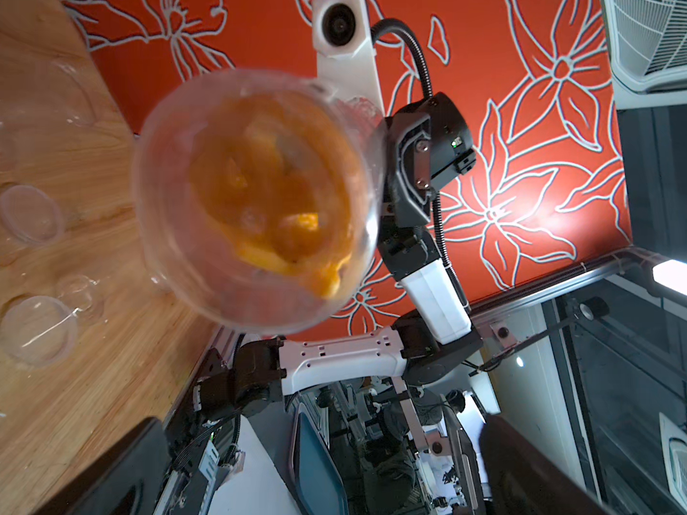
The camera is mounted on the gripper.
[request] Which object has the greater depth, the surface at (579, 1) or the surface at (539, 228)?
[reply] Between the surface at (539, 228) and the surface at (579, 1), the one that lies farther from the camera is the surface at (539, 228).
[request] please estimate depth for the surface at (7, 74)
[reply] The surface at (7, 74) has a depth from the camera of 37.0cm.
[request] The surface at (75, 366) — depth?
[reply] From the lens, the surface at (75, 366) is about 33.2cm away.
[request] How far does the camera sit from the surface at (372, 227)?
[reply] The scene depth at the surface at (372, 227) is 9.9cm.
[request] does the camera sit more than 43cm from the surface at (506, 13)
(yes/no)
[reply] yes
